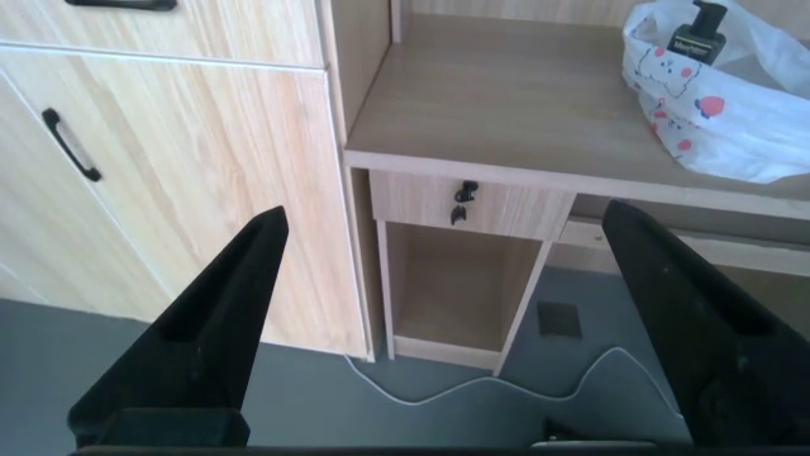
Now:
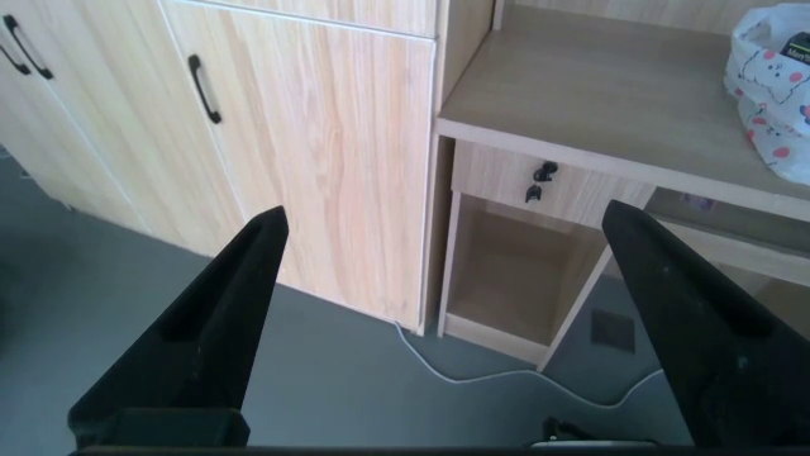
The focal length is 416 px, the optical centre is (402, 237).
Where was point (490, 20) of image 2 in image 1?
[389, 33]
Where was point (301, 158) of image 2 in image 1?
[205, 207]
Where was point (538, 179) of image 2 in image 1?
[460, 199]
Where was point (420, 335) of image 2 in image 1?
[371, 361]
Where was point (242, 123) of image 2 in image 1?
[126, 177]
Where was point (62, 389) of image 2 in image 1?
out of view
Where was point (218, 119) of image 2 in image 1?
[97, 176]
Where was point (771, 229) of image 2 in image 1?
[686, 217]
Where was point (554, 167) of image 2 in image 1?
[475, 186]
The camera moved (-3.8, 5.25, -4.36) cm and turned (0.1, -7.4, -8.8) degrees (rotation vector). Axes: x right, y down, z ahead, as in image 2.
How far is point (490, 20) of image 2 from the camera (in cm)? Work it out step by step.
In image 1: (389, 33)
Lens distortion: small
With the camera's turn undone = (389, 33) rotated by (-0.1, 7.4, 8.8) degrees = (474, 37)
Parallax in y = 37 - 20 = 17 px
Pixels from centre = 37 - 237 = -200 px
Depth = (focal length * move down - pixels from centre * move ahead) / parallax = (416 * 5.25 - (-200) * (-4.36)) / 17 = (2184 - 872) / 17 = 1312 / 17 = 77.2 cm
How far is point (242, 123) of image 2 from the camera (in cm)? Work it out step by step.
In image 1: (126, 177)
Lens distortion: small
With the camera's turn undone = (126, 177) rotated by (-0.1, 7.4, 8.8) degrees = (209, 147)
Parallax in x = 209 - 242 = -33 px
Pixels from centre = 209 - 402 = -193 px
Depth = (focal length * move right - pixels from centre * move ahead) / parallax = (416 * (-3.8) - (-193) * (-4.36)) / (-33) = (-1580.8 - 841.48) / (-33) = -2422.28 / (-33) = 73.4 cm
